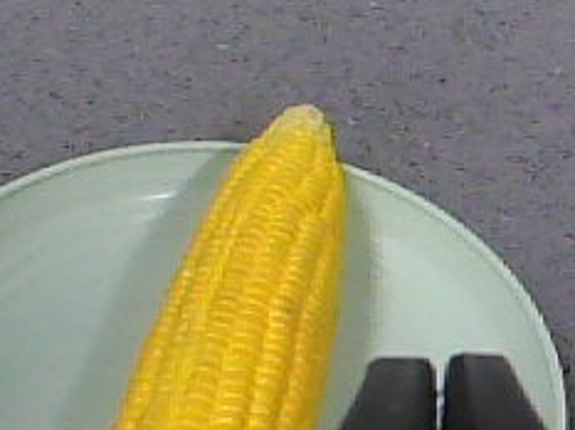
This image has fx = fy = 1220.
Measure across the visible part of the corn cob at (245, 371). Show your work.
Physical span ≈ 4.8 cm
Endpoints: (150, 333), (320, 401)
Apparent span = √((320 - 150)² + (401 - 333)²) = 183 px
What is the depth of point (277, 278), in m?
0.336
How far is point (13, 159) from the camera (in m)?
0.431
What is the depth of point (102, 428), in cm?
34.3
